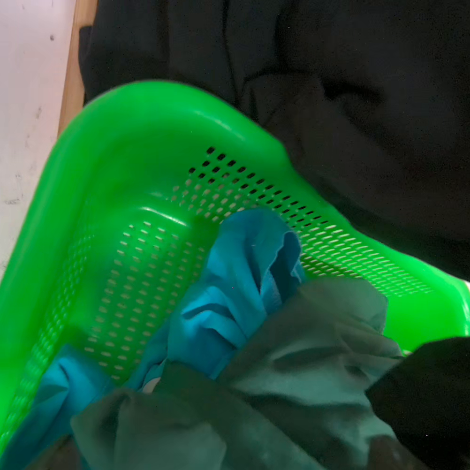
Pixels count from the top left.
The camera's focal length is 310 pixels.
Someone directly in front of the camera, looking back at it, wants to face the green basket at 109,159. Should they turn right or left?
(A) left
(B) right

B

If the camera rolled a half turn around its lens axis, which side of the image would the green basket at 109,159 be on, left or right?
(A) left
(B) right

B

